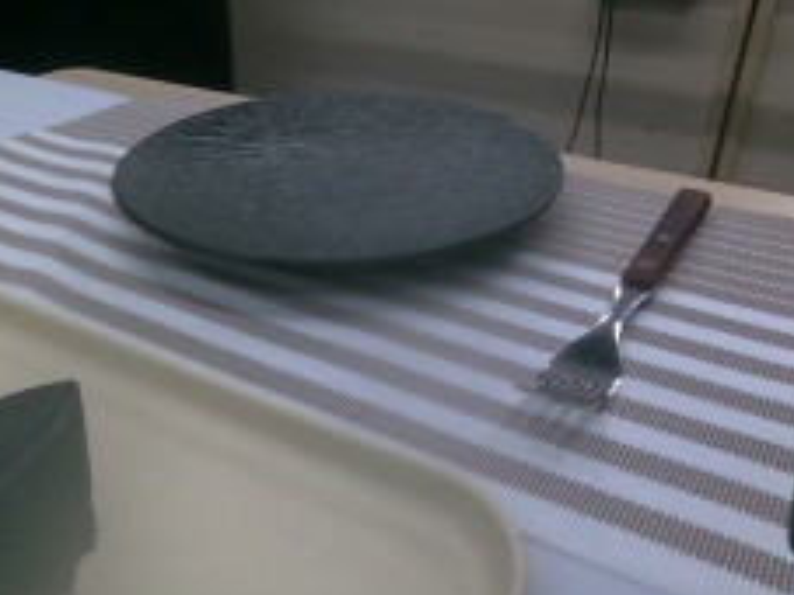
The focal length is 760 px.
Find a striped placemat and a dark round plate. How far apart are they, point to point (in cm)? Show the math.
Striped placemat: pixel (645, 484), depth ≈ 21.0 cm
Dark round plate: pixel (299, 176), depth ≈ 37.7 cm
Offset across the image ≈ 16.8 cm
Depth offset = 37.7 − 21.0 = 16.7 cm
Distance = √(offset across the image² + depth offset²) = √(16.8² + 16.7²) = 23.7 cm
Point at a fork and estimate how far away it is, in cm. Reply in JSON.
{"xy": [578, 379], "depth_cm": 25.0}
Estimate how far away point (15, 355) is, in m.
0.259
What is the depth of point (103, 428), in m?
0.227
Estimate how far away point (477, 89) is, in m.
1.479
